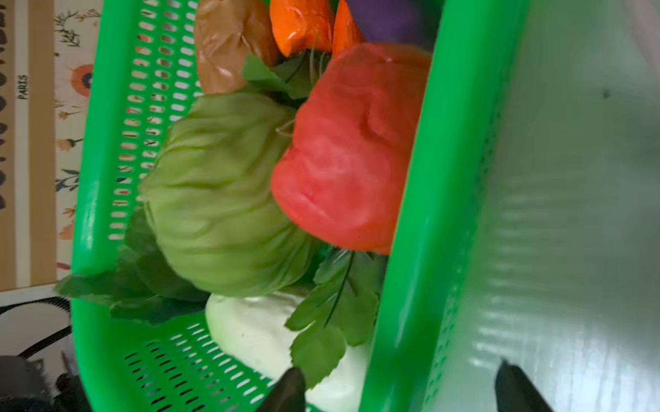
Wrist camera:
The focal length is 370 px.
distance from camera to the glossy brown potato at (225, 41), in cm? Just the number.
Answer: 23.4
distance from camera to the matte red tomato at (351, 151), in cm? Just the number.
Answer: 12.0
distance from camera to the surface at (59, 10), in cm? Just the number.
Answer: 40.5
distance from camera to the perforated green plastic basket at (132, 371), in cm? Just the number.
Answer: 24.3
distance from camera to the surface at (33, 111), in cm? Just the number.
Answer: 39.5
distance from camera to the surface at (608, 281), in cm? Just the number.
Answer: 12.8
